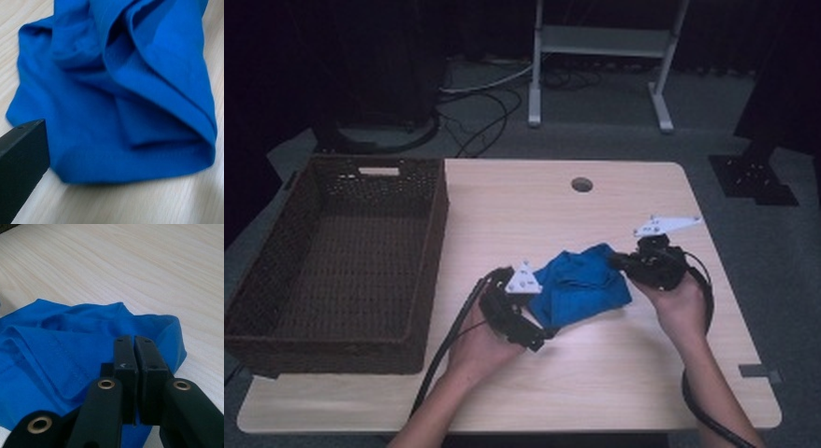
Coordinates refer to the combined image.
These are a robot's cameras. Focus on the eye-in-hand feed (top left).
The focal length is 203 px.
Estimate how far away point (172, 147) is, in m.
0.114
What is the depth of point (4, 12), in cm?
19.2
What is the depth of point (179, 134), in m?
0.108
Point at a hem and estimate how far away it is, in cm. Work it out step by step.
Location: (131, 170)
Opposite edges: (54, 171), (214, 160)
Size in the image = √((214 - 54)² + (171 - 160)²) = 160 px
Actual size ≈ 8.4 cm
Depth = focal length · actual size / size in the image = 203 · 8.4 / 160 = 10.7 cm
